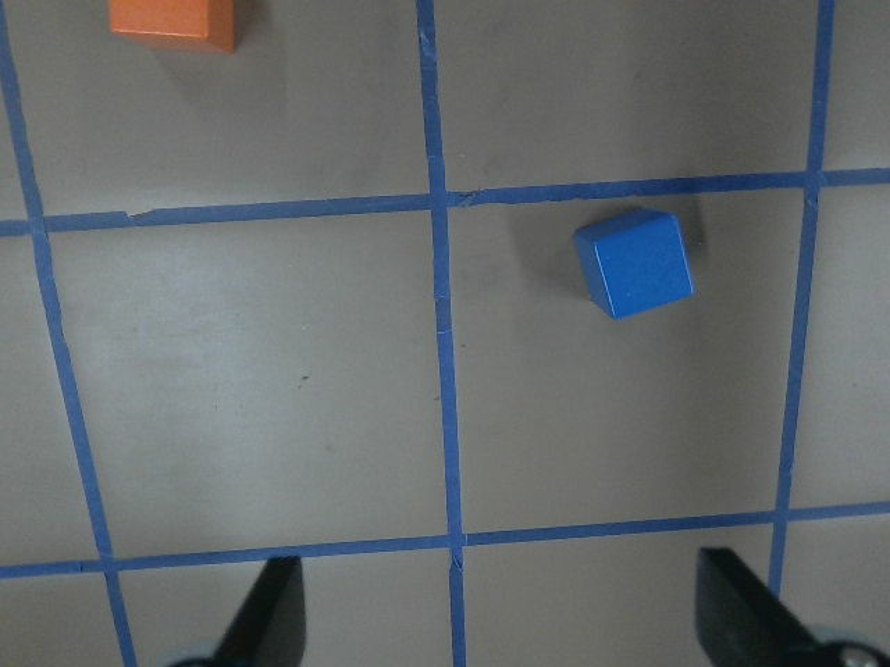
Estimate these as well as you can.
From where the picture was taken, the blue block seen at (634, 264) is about 363 mm away.
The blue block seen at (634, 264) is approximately 58 mm in width.
